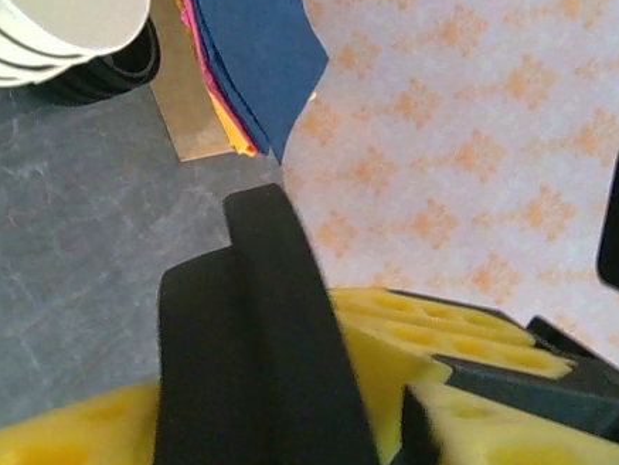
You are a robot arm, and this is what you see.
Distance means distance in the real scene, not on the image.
<question>Please determine how far apart point (419, 253) and point (319, 326) are. Roughly is fine. Tell me briefly.</question>
<answer>roughly 24 in</answer>
<question>How far off is point (74, 7) from whoever took this picture? Roughly is fine. Tell me briefly.</question>
<answer>Around 8 in.</answer>
<question>Distance, point (74, 7) to point (46, 345)? Roughly is fine. Tell me briefly.</question>
<answer>About 9 in, straight-line.</answer>
<question>What margin of depth does point (419, 253) have over point (46, 345)? Roughly is fine. Tell me briefly.</question>
<answer>My estimate is 13 in.</answer>
<question>Is the distance from the camera to point (319, 326) greater than the distance to point (580, 365)?</question>
<answer>No</answer>
<question>Which of the two, point (584, 438) or point (572, 360), is further from the camera? Tell me briefly.</question>
<answer>Point (572, 360) sits farther back.</answer>
